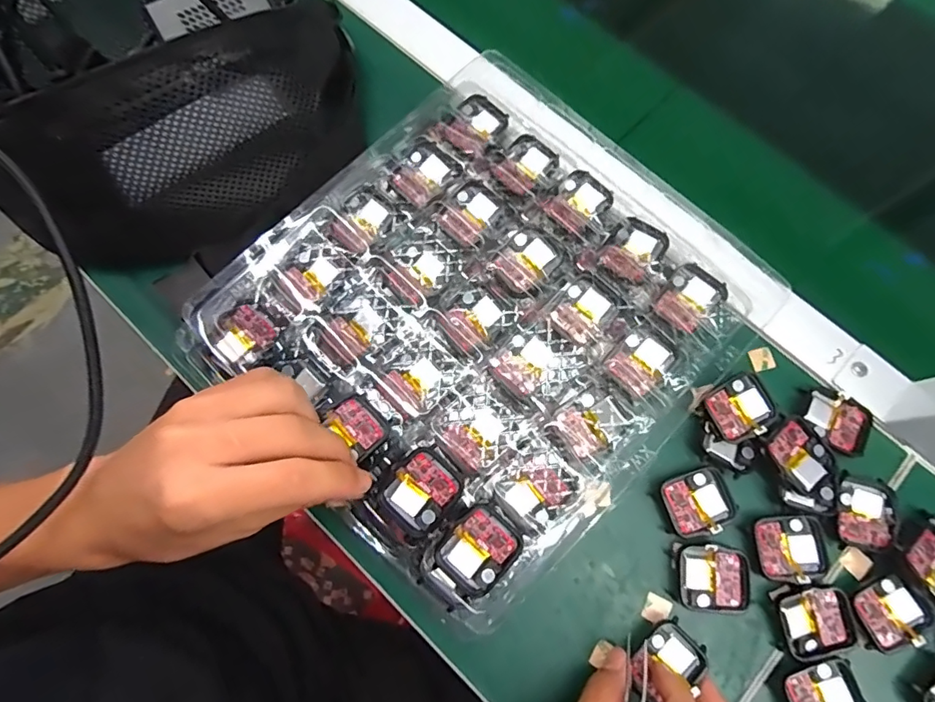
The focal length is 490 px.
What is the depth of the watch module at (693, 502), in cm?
31.0
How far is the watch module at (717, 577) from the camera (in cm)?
29.8
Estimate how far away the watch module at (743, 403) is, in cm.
32.0
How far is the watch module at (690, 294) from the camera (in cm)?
32.4
